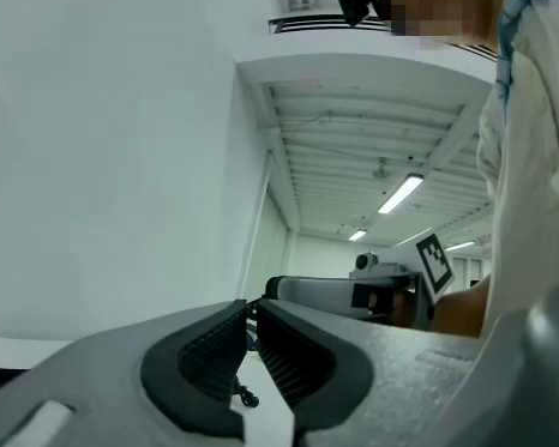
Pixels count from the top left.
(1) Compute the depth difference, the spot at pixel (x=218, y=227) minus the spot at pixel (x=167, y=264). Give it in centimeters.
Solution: 44.8 centimeters behind.
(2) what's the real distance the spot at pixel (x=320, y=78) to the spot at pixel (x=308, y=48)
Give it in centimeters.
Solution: My estimate is 22.9 centimeters.
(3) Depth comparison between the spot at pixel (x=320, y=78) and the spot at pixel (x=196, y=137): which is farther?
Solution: The spot at pixel (x=320, y=78) is more distant.
